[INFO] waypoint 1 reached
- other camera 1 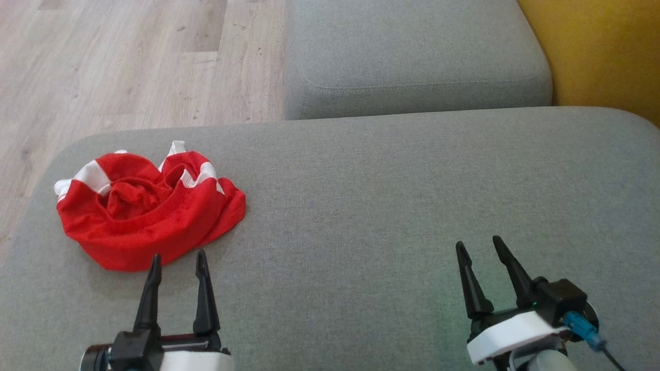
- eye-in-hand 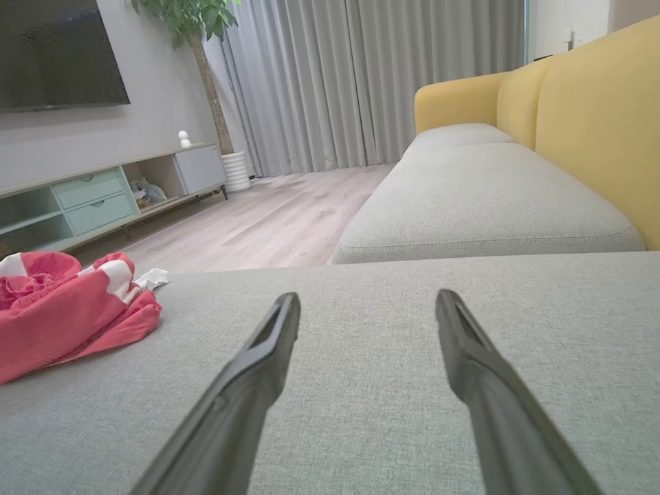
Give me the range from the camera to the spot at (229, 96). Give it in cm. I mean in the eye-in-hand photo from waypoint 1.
394.9 centimeters
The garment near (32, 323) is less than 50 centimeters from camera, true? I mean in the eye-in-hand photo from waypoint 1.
yes
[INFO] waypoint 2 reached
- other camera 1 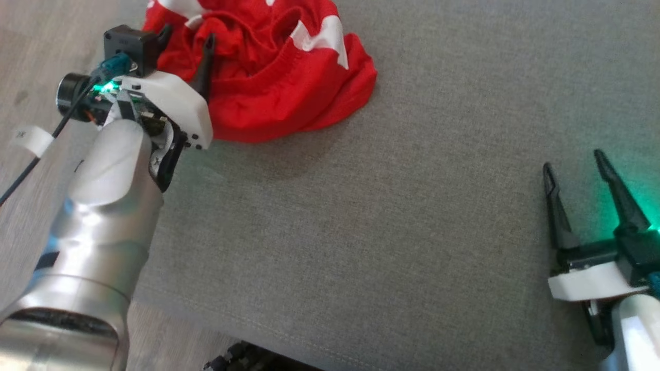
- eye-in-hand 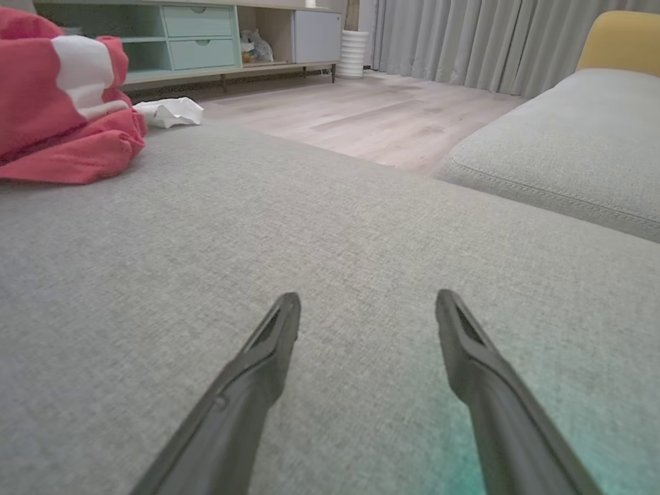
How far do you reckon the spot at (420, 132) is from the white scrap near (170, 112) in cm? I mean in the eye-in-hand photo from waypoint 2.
165.0 centimeters
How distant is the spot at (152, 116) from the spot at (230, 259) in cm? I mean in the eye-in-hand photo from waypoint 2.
24.4 centimeters
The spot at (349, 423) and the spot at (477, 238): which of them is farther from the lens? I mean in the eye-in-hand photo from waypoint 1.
the spot at (477, 238)
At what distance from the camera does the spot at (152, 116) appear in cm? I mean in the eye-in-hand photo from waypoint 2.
33.7 centimeters
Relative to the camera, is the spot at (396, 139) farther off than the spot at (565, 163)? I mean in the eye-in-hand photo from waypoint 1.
yes
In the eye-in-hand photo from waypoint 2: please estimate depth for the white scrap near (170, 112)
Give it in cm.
35.9 centimeters
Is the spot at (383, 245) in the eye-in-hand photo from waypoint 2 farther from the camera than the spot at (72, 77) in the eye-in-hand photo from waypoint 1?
no
